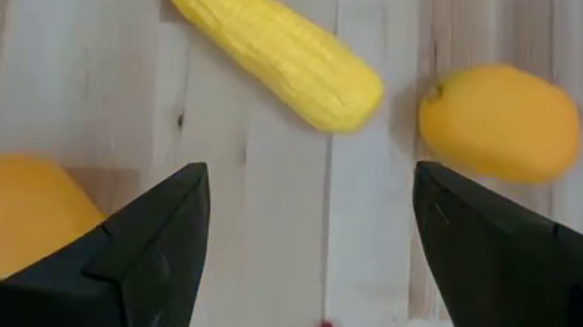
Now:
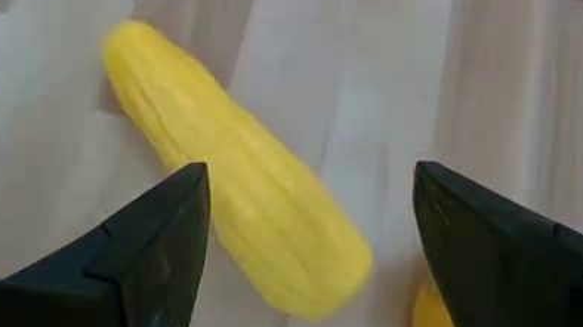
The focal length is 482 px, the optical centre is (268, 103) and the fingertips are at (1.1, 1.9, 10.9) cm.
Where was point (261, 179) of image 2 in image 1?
[296, 45]
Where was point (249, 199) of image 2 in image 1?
[291, 60]
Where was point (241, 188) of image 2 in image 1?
[284, 54]
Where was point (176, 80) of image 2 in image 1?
out of view
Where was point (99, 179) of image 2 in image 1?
[178, 74]
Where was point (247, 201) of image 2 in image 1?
[290, 62]
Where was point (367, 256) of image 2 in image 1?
[379, 85]
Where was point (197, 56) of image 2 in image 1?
out of view
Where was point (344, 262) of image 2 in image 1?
[363, 90]
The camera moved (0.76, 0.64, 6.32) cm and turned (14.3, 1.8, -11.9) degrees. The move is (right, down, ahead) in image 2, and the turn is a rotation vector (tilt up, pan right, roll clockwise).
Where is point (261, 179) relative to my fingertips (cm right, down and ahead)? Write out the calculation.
Same point in image 1: (296, 45)
Lens distortion: small
Without the rotation = (296, 45) rotated by (-14.3, -1.8, 11.9) degrees = (280, 171)
Shift in x = 280 - 261 = 19 px
Pixels from centre = 280 - 268 = 12 px
Depth = (focal length × move right - pixels from centre × move ahead) / shift = (482 × 0.76 - 12 × 6.32) / 19 = (366.32 - 75.84) / 19 = 290.48 / 19 = 15.3 cm
Right of the camera = (x - centre x) × depth / focal length = (261 - 268) × 15.3 / 482 = -0.2 cm
Down from the camera = (y - centre y) × depth / focal length = (179 - 103) × 15.3 / 482 = 2.4 cm
Offset = (right, down, depth) - fingertips = (-0.2, 2.4, 15.3) - (1.1, 1.9, 10.9) = (-1.3, 0.5, 4.4) cm
Between the fingers? no
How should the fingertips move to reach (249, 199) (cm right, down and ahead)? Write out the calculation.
Same point in image 1: (291, 60)
Lens distortion: small
Without the rotation = (291, 60) rotated by (-14.3, -1.8, 11.9) degrees = (272, 184)
Shift in x = 272 - 249 = 23 px
Pixels from centre = 272 - 268 = 4 px
Depth = (focal length × move right - pixels from centre × move ahead) / shift = (482 × 0.76 - 4 × 6.32) / 23 = (366.32 - 25.28) / 23 = 341.04 / 23 = 14.8 cm
Right of the camera = (x - centre x) × depth / focal length = (249 - 268) × 14.8 / 482 = -0.6 cm
Down from the camera = (y - centre y) × depth / focal length = (199 - 103) × 14.8 / 482 = 2.9 cm
Offset = (right, down, depth) - fingertips = (-0.6, 2.9, 14.8) - (1.1, 1.9, 10.9) = (-1.7, 1.0, 3.9) cm
Between the fingers? no
